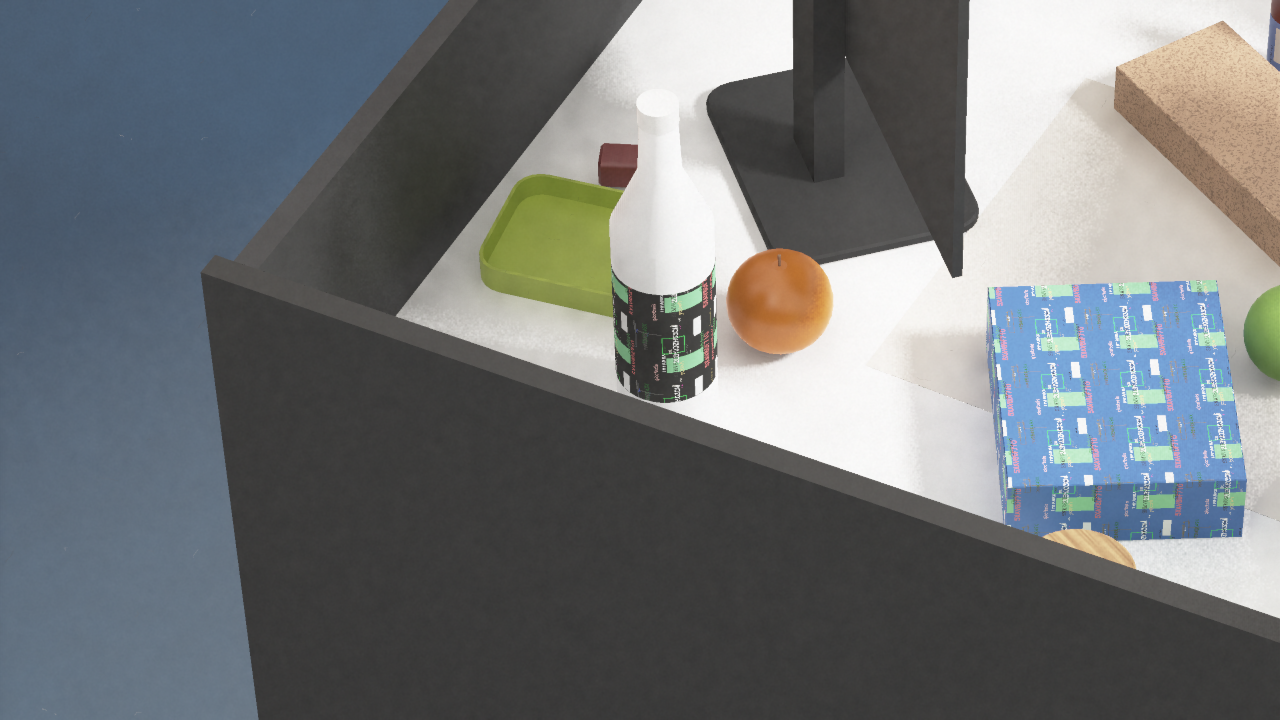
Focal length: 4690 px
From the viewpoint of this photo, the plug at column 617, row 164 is 12.1 feet away.
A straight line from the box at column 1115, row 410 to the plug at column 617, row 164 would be 1.6 feet long.
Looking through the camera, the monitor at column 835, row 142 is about 12.0 feet away.
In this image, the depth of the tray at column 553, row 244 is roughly 12.0 feet.
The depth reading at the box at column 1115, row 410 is 11.2 feet.
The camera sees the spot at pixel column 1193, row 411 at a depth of 11.2 feet.
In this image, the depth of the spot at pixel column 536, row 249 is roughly 12.0 feet.
